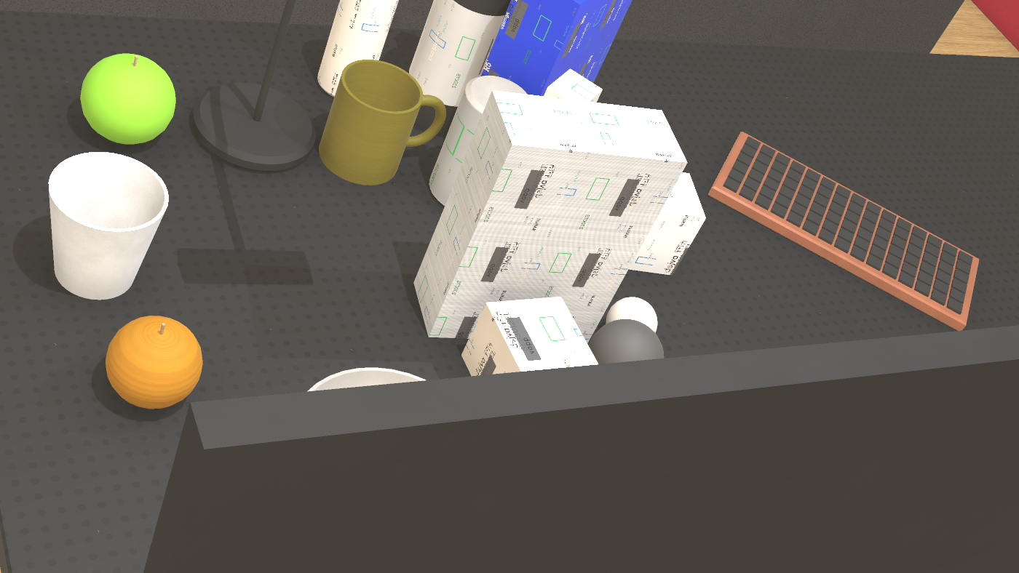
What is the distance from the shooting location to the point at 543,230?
3.603ft

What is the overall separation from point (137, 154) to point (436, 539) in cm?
74.5

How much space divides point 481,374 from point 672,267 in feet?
0.92

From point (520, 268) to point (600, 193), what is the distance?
9.7 cm

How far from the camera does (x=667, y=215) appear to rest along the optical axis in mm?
1272

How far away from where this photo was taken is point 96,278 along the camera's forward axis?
1.05 metres

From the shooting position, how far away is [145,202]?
3.526ft

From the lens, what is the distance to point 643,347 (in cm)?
114.9

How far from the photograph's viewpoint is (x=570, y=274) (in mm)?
1147

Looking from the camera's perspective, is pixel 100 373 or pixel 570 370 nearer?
pixel 570 370

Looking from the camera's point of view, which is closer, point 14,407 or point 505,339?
point 14,407

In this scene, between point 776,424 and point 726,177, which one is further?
point 726,177

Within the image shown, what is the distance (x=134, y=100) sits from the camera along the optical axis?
1156 mm

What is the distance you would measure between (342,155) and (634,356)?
0.34 m

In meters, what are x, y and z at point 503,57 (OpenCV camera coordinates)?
(-0.006, -0.213, 1.261)

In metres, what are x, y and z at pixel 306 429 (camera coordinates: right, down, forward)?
(-0.070, 0.049, 0.469)

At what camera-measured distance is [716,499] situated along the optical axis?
24.80 inches
